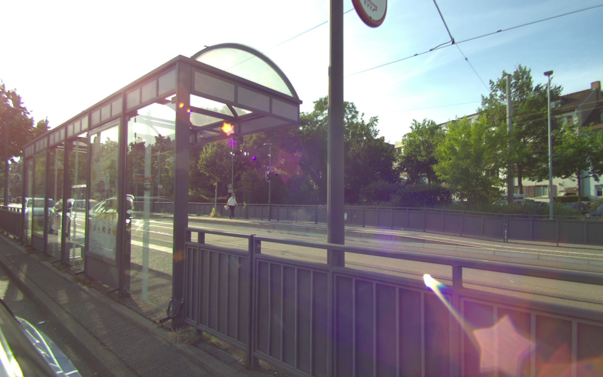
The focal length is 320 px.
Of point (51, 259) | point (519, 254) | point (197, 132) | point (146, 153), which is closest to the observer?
point (146, 153)

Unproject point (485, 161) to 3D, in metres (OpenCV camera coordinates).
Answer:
(13.72, -1.95, 23.81)

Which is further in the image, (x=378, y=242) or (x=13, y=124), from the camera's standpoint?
(x=13, y=124)

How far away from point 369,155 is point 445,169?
10027 mm

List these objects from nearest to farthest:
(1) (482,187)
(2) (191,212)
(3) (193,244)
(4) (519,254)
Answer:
(4) (519,254), (3) (193,244), (1) (482,187), (2) (191,212)

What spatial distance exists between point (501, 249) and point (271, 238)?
795cm

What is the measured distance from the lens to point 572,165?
1986 centimetres

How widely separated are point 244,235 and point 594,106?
5045 cm

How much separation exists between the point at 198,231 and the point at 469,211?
12.2 meters

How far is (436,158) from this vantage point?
24.8 meters

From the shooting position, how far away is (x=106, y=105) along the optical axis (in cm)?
430

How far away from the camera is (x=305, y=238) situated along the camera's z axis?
1306 centimetres

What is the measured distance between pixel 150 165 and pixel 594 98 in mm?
55872

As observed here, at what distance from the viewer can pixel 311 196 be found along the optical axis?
3775cm

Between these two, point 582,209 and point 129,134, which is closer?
point 129,134

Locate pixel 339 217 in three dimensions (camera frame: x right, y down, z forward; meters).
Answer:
(1.92, 1.42, 15.92)

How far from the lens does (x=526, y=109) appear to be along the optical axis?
114ft

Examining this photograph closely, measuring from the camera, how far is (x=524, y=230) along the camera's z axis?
11.0 metres

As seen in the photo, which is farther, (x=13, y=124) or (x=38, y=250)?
(x=13, y=124)

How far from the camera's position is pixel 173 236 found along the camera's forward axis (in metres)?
13.7

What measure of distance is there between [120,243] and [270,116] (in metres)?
6.52

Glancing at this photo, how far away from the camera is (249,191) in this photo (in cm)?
3134

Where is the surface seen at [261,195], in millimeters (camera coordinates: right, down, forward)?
(-4026, 635, 31769)
